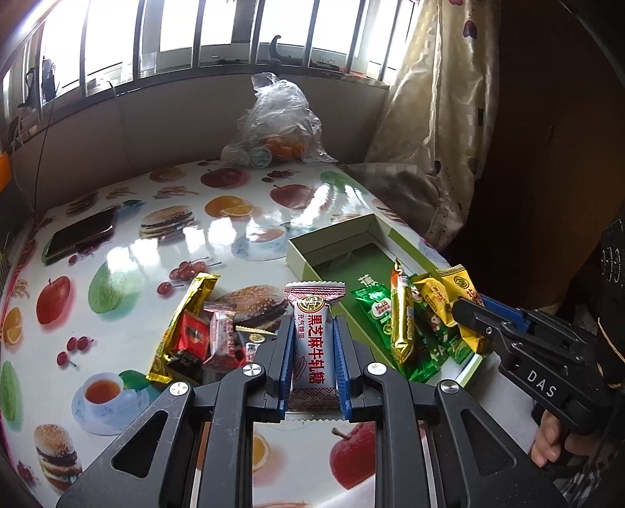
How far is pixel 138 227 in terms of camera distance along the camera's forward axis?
1.001 ft

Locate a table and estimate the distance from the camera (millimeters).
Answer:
(116, 250), 267 millimeters

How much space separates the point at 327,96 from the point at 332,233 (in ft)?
1.599

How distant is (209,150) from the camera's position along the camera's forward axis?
0.500m

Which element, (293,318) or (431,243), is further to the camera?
(431,243)

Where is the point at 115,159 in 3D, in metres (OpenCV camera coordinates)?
(-0.449, -0.237, 0.378)

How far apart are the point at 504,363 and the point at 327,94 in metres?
0.697

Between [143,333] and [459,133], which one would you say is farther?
[459,133]

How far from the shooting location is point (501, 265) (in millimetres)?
724

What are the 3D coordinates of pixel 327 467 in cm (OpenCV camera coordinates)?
(1.4, 17.3, 14.8)

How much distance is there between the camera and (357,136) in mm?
687

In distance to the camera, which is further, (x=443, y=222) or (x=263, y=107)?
(x=443, y=222)

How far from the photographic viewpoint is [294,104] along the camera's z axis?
1.273 ft

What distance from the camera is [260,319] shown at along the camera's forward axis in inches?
9.48

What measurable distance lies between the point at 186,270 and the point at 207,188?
0.201 m

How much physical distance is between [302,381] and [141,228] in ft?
1.148

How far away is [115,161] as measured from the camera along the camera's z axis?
0.381 m

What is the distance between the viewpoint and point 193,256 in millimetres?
283
